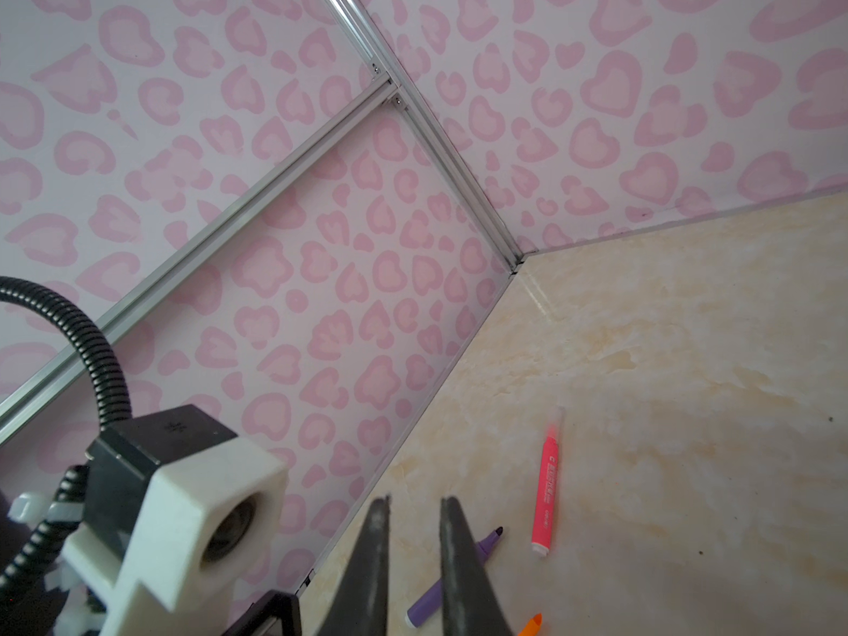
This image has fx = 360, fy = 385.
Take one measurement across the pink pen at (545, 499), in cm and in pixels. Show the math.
True size ≈ 14.8 cm
Edges: (539, 556), (556, 406)
Size in pixels = √((556 - 539)² + (556 - 406)²) = 151 px
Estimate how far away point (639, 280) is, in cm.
46.3
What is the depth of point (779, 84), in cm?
36.4
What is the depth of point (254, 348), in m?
0.550
